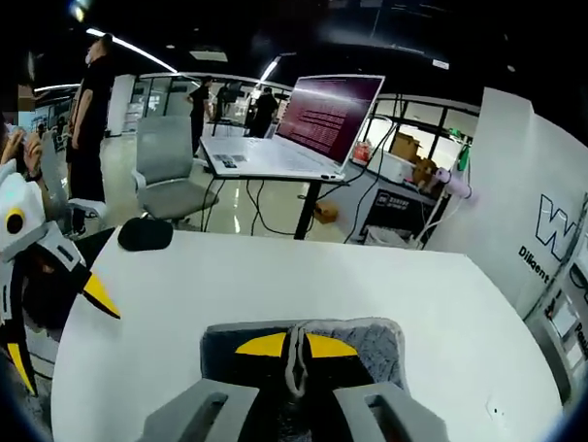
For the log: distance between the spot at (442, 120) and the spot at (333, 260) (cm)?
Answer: Roughly 377.7 centimetres in a straight line.
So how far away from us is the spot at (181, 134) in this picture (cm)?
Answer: The spot at (181, 134) sits about 126.3 centimetres away.
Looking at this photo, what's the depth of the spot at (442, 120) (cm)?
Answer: Depth: 252.8 centimetres.
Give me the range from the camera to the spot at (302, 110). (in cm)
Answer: Its depth is about 52.3 centimetres.
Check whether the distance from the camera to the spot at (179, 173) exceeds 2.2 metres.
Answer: nope
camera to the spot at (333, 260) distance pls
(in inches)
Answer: It's about 14.8 inches away.
